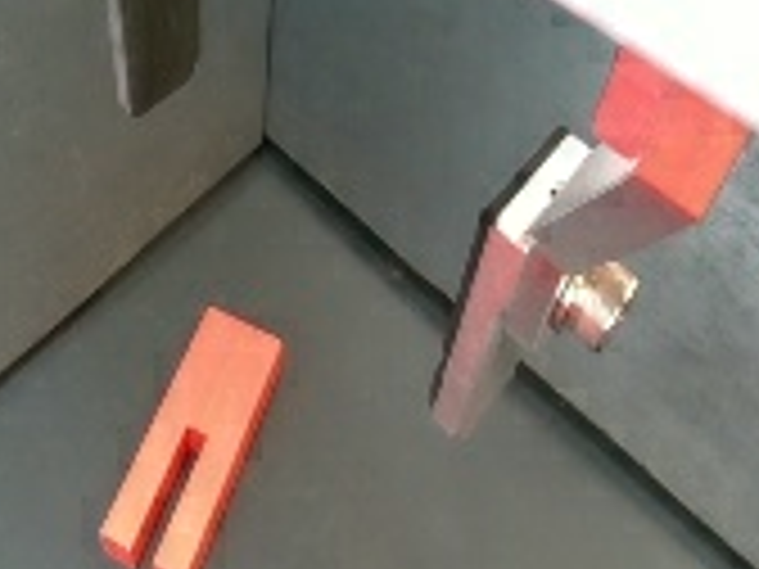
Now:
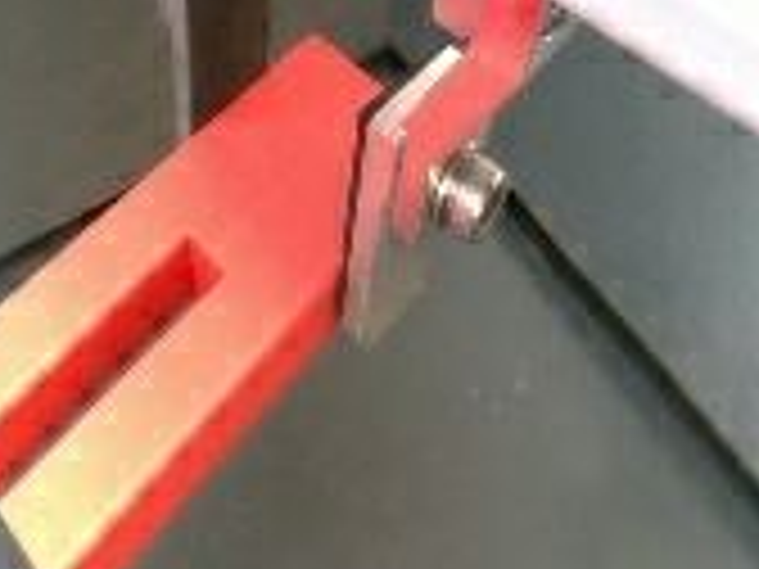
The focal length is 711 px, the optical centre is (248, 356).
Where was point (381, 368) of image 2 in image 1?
[294, 394]
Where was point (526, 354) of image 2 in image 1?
[400, 356]
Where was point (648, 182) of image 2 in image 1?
[467, 208]
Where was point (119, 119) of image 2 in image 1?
[65, 253]
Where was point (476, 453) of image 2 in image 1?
[372, 439]
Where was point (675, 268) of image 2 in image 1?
hidden
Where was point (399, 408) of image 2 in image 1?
[311, 421]
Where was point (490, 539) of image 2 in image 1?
[389, 499]
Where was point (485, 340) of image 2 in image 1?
[369, 353]
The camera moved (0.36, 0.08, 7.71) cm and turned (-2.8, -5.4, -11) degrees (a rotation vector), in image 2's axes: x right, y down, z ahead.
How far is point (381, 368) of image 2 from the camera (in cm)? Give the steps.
Match in image 1: (294, 394)
Lens distortion: small, but non-square pixels can throw off triangulation
Depth ≈ 26.0 cm
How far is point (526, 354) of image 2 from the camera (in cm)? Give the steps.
Match in image 1: (400, 356)
Lens distortion: small
With the camera's turn undone = (400, 356) rotated by (2.8, 5.4, 11) degrees = (472, 357)
Parallax in x = 472 − 526 = -54 px
Pixels from centre = 472 − 248 = 224 px
Depth = (focal length × move right − pixels from centre × move ahead) / parallax = (711 × 0.36 − 224 × 7.71) / (-54) = (255.96 − 1727.04) / (-54) = -1471.08 / (-54) = 27.2 cm
